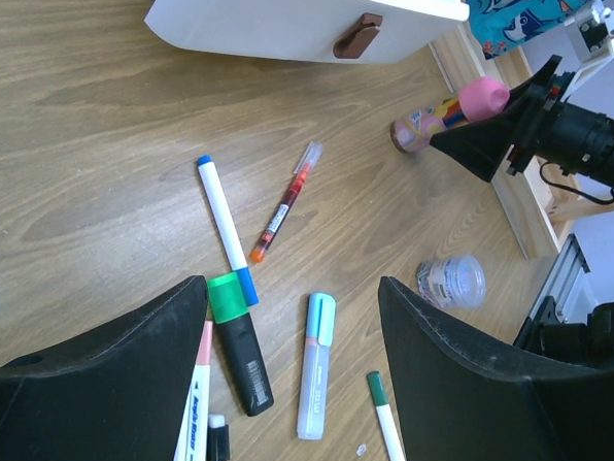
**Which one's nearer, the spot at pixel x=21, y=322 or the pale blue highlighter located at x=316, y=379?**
the spot at pixel x=21, y=322

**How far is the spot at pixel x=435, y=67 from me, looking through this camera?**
0.621m

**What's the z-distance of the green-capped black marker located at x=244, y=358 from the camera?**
0.295m

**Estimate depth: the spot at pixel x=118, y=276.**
0.266m

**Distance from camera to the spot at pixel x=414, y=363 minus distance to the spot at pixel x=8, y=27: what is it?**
-0.155m

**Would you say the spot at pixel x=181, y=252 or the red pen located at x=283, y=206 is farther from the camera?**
the red pen located at x=283, y=206

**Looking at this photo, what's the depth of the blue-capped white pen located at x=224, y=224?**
0.316m

